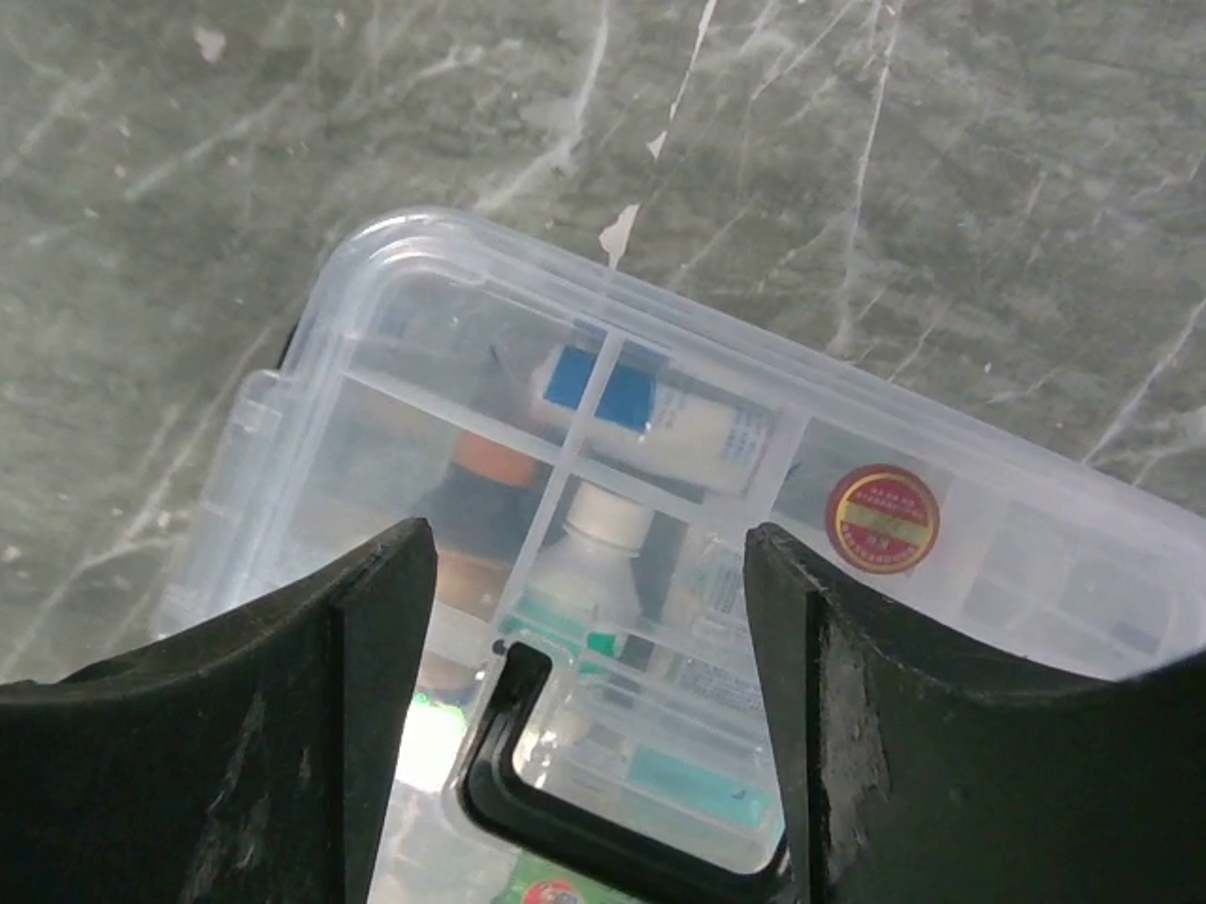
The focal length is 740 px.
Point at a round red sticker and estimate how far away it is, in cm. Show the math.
Location: (880, 516)
Opposite edges: (828, 519), (939, 519)
Apparent size = 939 - 828 = 111 px
Actual size ≈ 2.4 cm
Distance from the camera = focal length · actual size / apparent size = 740 · 2.4 / 111 = 16.0 cm
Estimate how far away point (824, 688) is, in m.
0.092
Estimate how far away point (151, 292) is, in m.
0.294
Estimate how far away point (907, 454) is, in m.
0.154
